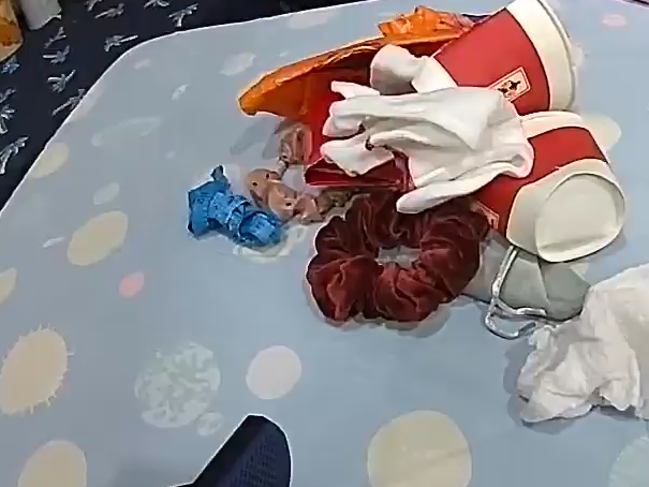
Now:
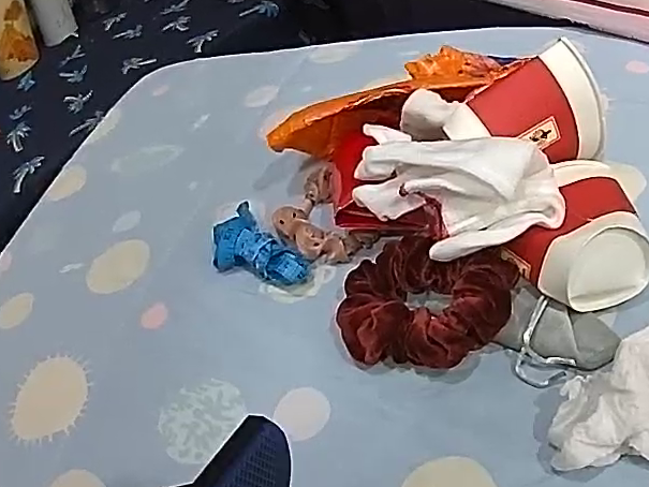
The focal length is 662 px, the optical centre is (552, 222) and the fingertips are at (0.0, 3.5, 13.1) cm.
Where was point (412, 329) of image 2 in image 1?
[380, 282]
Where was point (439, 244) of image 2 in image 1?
[406, 196]
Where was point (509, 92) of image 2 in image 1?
[477, 45]
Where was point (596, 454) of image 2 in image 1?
[566, 404]
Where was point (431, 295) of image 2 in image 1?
[402, 249]
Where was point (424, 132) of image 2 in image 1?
[392, 86]
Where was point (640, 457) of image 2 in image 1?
[612, 407]
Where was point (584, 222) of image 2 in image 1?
[552, 170]
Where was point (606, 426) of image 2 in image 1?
[576, 375]
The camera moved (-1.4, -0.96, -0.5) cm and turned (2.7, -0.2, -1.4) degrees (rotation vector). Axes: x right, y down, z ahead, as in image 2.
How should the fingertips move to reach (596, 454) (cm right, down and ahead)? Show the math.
In image 1: (566, 404)
Lens distortion: too large to triangulate
Estimated depth ≈ 26.2 cm
Right of the camera ≈ 1.8 cm
Down from the camera ≈ 9.6 cm
Offset = (right, down, depth) - fingertips = (1.8, 9.6, 26.2) - (0.0, 3.5, 13.1) = (1.8, 6.1, 13.1) cm
Is that point where the fingertips would close? no
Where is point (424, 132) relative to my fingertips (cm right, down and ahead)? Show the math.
In image 1: (392, 86)
Lens distortion: too large to triangulate
Estimated depth ≈ 37.1 cm
Right of the camera = (x - centre x) × depth / focal length = (424 - 552) × 37.1 / 662 = -7.2 cm
Down from the camera = (y - centre y) × depth / focal length = (132 - 222) × 37.1 / 662 = -5.0 cm
Offset = (right, down, depth) - fingertips = (-7.2, -5.0, 37.1) - (0.0, 3.5, 13.1) = (-7.2, -8.5, 24.0) cm
Is that point where the fingertips would close? no
